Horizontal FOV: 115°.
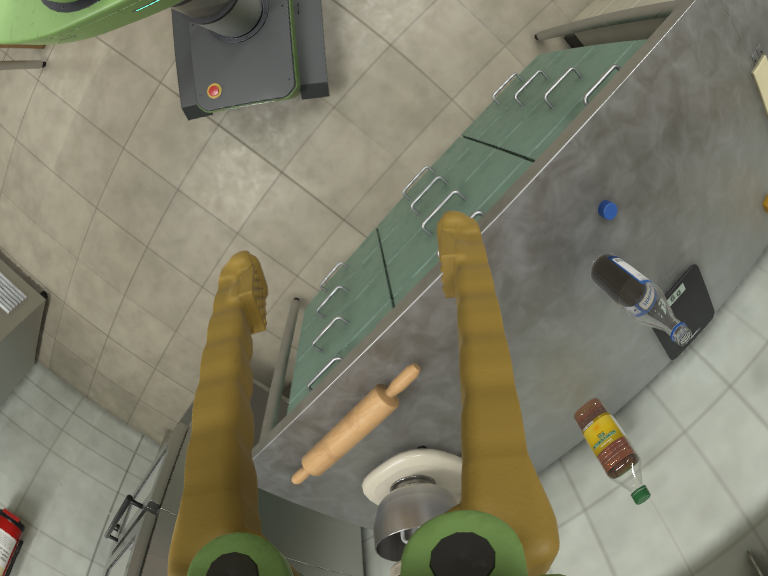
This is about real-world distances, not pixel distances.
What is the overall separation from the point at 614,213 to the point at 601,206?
0.088ft

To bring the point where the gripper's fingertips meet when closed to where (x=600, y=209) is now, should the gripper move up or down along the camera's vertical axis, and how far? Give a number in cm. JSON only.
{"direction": "up", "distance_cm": 11.6}

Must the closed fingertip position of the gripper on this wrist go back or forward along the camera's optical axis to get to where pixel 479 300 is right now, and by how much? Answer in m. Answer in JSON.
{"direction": "back", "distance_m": 0.065}

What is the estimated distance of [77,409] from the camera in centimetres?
166.7

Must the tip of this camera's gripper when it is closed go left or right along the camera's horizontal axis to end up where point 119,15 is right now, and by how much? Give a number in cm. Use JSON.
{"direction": "left", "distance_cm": 32.6}

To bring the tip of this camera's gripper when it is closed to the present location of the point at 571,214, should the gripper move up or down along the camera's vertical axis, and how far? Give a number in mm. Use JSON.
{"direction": "up", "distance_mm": 106}

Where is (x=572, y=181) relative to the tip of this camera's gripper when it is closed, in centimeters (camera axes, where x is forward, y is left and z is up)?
(37.0, -31.5, 15.5)

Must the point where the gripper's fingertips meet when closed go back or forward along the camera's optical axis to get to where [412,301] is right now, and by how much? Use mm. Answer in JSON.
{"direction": "forward", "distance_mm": 449}

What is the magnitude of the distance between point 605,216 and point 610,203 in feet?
0.08

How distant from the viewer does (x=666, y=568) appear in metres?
0.48

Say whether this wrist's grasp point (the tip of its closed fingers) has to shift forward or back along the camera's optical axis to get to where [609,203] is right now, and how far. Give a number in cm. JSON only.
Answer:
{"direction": "forward", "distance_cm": 37.3}

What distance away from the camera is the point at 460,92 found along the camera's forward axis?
1.25m

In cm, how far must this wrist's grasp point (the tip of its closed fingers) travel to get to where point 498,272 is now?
47.9

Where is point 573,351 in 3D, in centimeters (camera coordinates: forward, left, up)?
(70.4, -38.4, -12.9)

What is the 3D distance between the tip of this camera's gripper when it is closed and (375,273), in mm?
904

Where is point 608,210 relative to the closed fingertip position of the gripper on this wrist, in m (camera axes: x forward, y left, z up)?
(0.378, -0.387, 0.114)

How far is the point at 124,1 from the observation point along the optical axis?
0.29 metres

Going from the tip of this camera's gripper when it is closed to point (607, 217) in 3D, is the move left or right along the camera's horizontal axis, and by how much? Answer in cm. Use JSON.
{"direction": "right", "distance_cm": 38.8}

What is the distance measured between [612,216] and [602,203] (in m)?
0.03

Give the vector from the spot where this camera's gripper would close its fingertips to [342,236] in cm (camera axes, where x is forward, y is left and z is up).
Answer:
(130.4, 14.6, 18.6)
